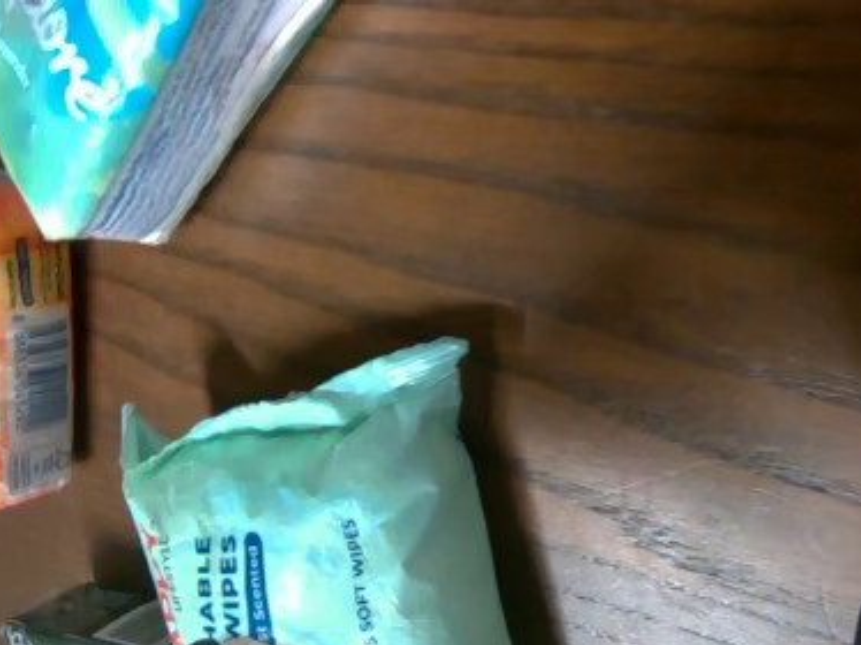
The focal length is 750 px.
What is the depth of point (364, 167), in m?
0.130
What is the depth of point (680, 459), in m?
0.119
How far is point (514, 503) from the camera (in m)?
0.134
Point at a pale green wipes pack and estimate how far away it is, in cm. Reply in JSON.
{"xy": [305, 507], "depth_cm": 11.7}
